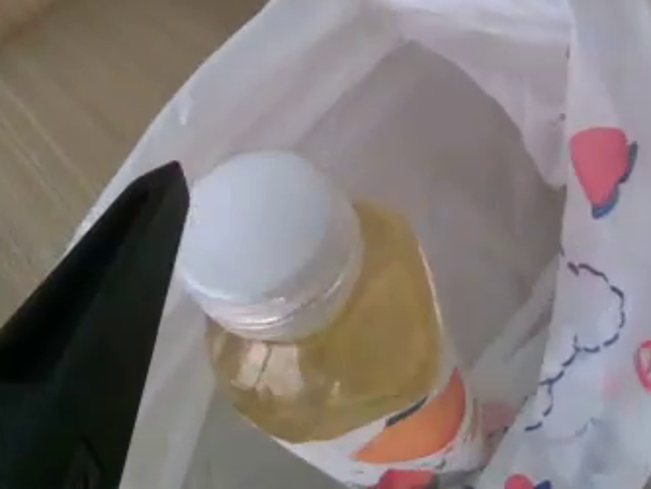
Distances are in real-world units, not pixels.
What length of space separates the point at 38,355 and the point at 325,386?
0.072 metres

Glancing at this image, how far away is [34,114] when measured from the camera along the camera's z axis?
480mm

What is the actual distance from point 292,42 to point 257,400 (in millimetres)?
177

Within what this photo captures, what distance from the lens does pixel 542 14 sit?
226 mm

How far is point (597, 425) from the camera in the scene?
0.203m

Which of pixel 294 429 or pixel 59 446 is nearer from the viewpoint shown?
pixel 59 446

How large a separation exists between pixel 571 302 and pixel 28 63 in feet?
1.534

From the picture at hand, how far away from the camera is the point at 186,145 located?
10.18 inches

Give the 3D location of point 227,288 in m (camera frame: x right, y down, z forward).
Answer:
(-0.018, 0.008, 0.126)

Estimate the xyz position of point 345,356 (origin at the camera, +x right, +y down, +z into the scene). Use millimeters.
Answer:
(5, 24, 141)

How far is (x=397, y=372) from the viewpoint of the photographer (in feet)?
0.482

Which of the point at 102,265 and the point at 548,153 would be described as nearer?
the point at 102,265

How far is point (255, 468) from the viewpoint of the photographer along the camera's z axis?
28.7 cm

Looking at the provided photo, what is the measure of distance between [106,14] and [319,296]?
477mm

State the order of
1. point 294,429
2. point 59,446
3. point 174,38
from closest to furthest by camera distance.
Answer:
point 59,446 < point 294,429 < point 174,38

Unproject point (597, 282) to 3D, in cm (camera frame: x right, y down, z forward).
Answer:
(9.4, 1.3, 21.3)

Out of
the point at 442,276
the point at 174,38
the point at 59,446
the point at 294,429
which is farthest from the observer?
the point at 174,38

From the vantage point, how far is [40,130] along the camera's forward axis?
46.9 centimetres

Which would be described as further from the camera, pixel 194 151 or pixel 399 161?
pixel 399 161

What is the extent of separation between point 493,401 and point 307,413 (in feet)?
0.467

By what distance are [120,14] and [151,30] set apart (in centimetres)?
4.5

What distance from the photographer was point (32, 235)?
413 mm

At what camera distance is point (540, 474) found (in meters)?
0.208
